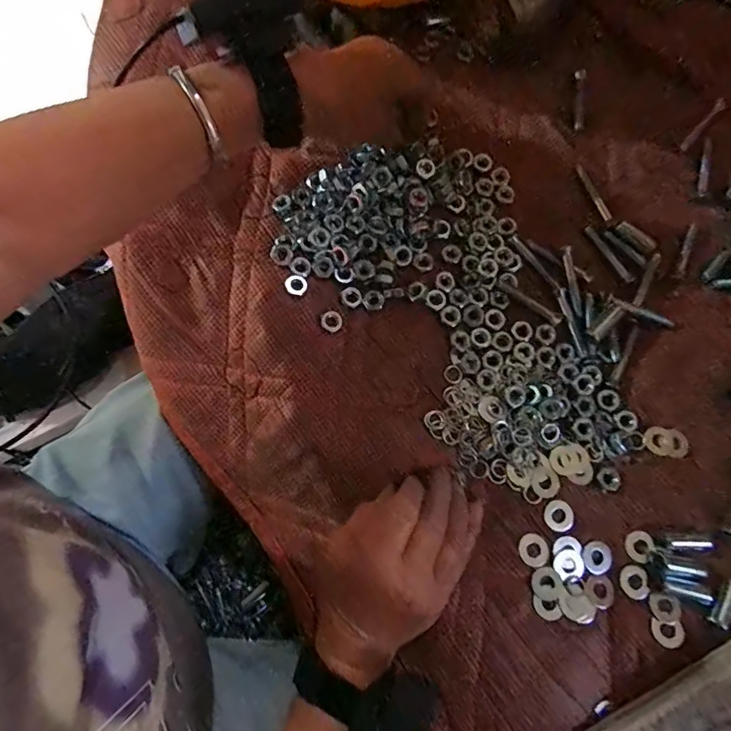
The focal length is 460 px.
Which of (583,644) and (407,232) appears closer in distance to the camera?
(583,644)

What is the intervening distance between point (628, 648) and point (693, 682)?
4.0 centimetres

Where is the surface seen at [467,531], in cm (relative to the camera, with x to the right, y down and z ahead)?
(6.9, 11.3, 31.3)

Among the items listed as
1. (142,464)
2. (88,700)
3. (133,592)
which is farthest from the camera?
(142,464)

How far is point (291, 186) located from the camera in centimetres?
38.1

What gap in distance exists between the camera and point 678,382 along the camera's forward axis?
0.354m

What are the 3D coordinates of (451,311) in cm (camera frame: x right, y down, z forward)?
(6.7, -4.2, 36.0)

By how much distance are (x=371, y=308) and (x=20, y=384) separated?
0.461 meters

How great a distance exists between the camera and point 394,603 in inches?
11.18

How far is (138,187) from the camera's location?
26.5cm

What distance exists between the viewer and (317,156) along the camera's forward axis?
0.384 meters

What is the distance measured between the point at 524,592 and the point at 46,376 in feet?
1.872

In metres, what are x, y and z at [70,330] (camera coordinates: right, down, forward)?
(-0.359, -0.043, 0.562)

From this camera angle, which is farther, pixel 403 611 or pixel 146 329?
pixel 146 329

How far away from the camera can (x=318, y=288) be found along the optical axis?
1.188 ft

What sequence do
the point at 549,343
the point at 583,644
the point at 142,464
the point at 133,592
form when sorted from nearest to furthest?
the point at 133,592 < the point at 583,644 < the point at 549,343 < the point at 142,464

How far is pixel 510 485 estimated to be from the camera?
0.334 metres

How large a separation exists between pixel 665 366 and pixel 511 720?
10.78 inches

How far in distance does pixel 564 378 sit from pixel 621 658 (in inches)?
7.53

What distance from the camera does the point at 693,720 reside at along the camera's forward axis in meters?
0.285

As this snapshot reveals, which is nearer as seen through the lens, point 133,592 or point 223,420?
point 133,592

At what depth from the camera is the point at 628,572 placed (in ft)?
1.069

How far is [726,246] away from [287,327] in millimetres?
365
